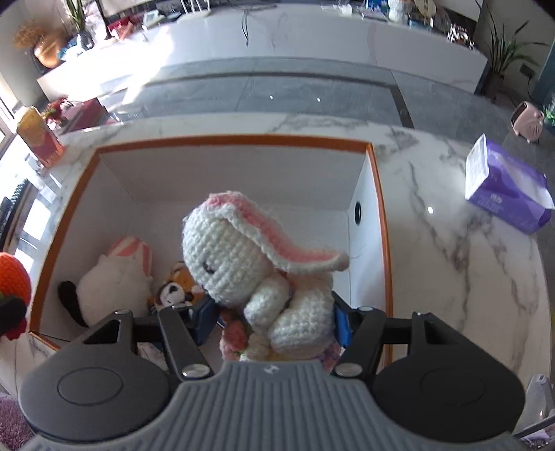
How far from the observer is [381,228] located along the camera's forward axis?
0.612ft

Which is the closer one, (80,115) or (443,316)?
(443,316)

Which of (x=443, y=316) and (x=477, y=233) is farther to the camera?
(x=477, y=233)

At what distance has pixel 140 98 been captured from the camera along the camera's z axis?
1216 mm

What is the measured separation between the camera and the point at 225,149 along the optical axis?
0.224 metres

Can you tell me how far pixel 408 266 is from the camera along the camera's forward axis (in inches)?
11.03

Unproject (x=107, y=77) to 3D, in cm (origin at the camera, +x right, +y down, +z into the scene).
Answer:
(-123.6, -115.7, 136.5)

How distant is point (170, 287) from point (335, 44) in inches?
59.22

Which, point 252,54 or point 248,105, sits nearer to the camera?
point 248,105

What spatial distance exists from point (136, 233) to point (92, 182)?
0.102 meters

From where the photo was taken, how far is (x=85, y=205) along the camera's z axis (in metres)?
0.223

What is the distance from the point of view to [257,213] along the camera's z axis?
0.107 m

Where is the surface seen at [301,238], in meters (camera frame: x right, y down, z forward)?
(0.032, 0.006, 0.299)

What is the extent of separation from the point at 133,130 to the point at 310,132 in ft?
1.109

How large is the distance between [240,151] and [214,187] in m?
0.065

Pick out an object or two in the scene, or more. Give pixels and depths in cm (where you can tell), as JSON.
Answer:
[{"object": "white crochet bunny", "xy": [250, 271], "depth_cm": 10.9}, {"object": "marble table", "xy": [451, 260], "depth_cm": 27.9}, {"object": "small tiger toy", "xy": [177, 286], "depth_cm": 21.4}, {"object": "purple tissue pack", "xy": [506, 189]}, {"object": "white plush", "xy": [111, 281], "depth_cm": 21.5}, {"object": "open orange box", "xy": [376, 194], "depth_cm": 20.0}]

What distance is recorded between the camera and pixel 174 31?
43.54 inches

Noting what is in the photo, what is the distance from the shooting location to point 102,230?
10.04 inches
